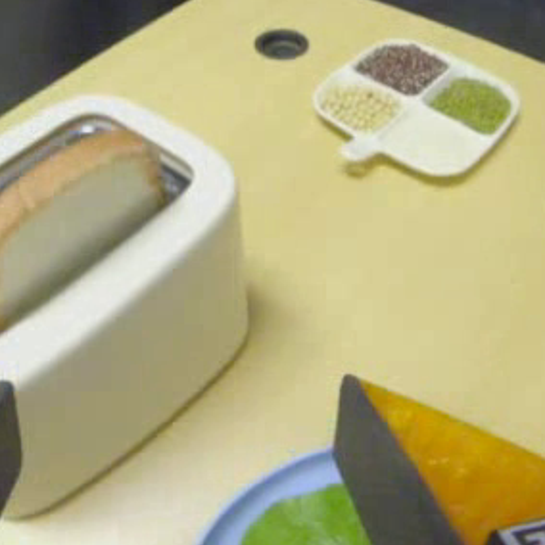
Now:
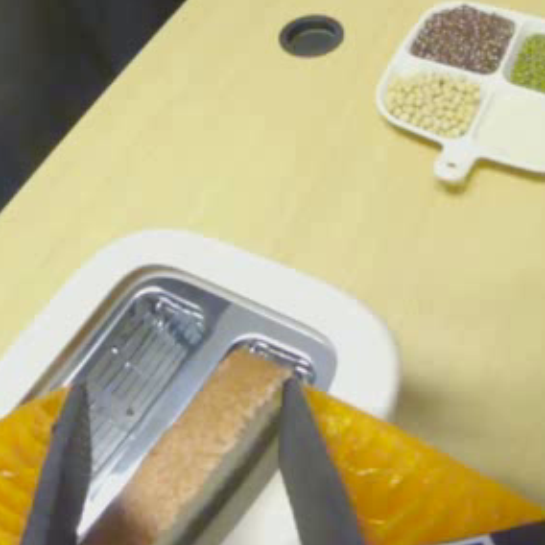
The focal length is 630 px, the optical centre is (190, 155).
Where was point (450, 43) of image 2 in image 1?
[388, 68]
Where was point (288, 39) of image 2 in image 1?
[263, 43]
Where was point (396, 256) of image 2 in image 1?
[290, 210]
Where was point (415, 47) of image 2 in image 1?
[359, 65]
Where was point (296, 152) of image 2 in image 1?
[239, 124]
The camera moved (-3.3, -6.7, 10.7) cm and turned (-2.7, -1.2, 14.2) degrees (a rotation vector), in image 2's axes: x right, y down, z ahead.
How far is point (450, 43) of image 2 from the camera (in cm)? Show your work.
Match in image 1: (388, 68)
Lens distortion: too large to triangulate
Depth ≈ 46.0 cm
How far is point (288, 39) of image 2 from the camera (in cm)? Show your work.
Match in image 1: (263, 43)
Lens distortion: too large to triangulate
Depth ≈ 54.6 cm
